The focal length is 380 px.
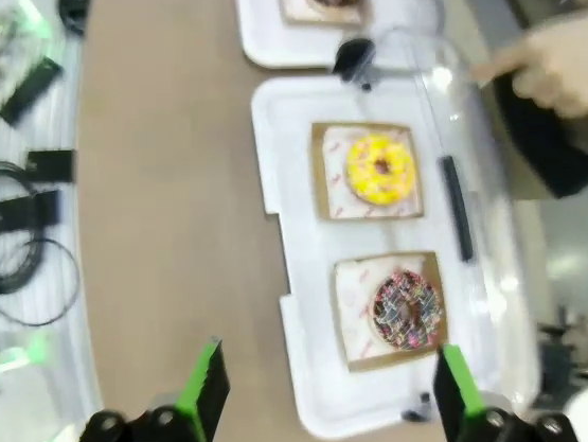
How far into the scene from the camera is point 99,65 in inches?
18.19

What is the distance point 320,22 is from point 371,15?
0.289ft

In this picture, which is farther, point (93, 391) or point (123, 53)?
point (93, 391)

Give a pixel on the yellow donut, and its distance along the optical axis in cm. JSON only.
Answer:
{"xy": [380, 170], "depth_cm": 48.3}

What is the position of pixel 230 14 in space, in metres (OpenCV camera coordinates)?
(-0.095, -0.303, 0.507)

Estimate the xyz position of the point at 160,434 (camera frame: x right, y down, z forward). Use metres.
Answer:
(-0.038, 0.058, 0.091)

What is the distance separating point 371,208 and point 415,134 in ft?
0.433

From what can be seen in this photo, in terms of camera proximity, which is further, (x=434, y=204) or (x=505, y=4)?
(x=505, y=4)

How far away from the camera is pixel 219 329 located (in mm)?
436

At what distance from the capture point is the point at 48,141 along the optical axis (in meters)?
0.560

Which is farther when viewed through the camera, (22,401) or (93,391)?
(93,391)

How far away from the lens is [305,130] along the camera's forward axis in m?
0.485

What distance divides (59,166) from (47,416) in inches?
15.66

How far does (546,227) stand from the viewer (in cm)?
159.4

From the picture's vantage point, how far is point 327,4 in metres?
0.523

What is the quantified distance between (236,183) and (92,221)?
185mm

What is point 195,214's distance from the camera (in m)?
0.453

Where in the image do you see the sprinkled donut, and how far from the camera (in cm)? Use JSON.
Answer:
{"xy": [408, 307], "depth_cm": 44.0}

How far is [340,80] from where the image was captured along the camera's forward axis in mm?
503
